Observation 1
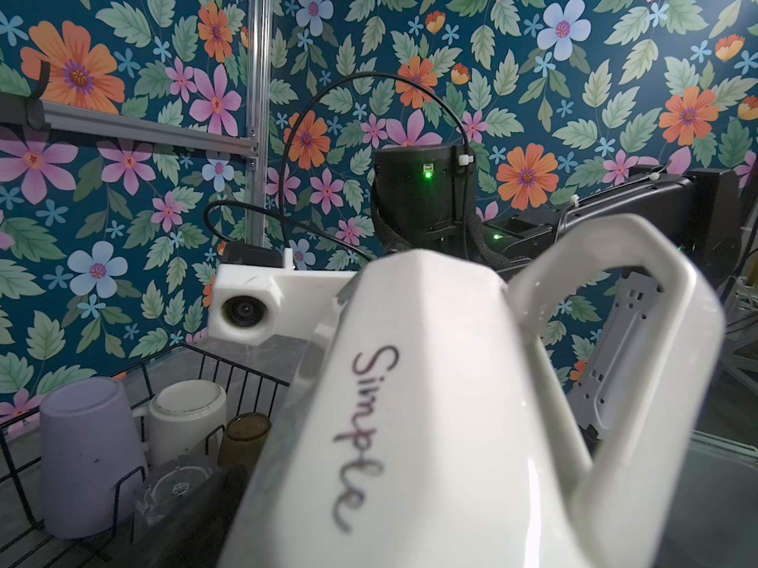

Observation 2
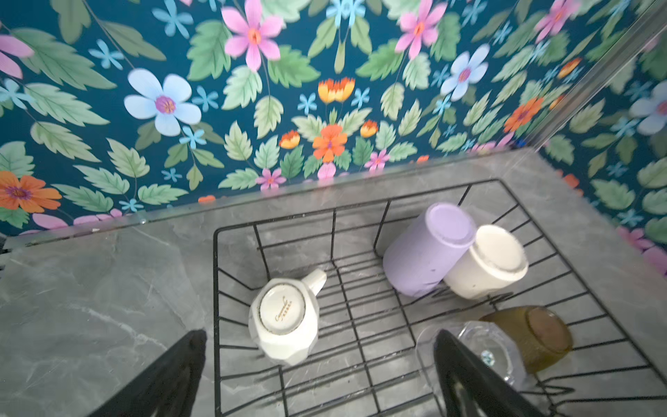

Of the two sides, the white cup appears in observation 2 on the right.
